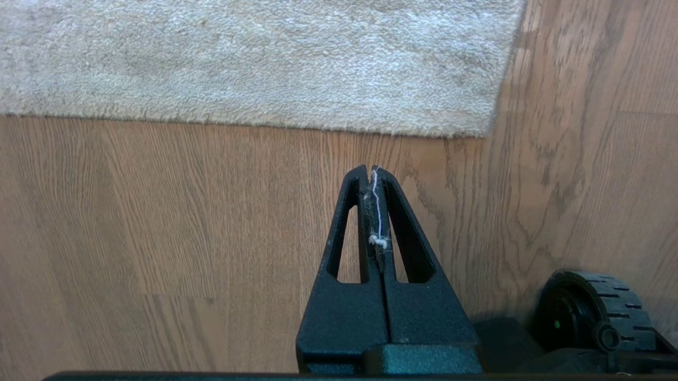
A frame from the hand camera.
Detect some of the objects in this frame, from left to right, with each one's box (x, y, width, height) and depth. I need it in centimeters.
- beige rug: [0, 0, 525, 136], 38.0 cm
- black wheel: [530, 271, 126, 80], 43.6 cm

